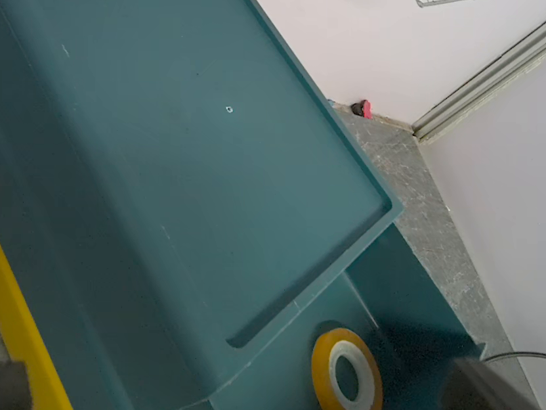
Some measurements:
Figure out the depth difference between the spot at pixel (434, 381) and the closer spot at pixel (20, 47)
Report lengths in cm. No need to be exact. Return JSON.

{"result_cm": 29}

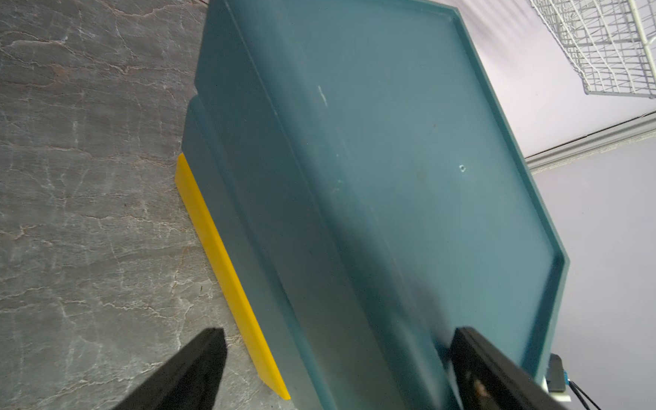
Figure out the depth difference between the spot at pixel (614, 260) and the closer spot at pixel (86, 378)
Report lengths in cm. No need to be exact. Return JSON.

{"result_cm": 36}

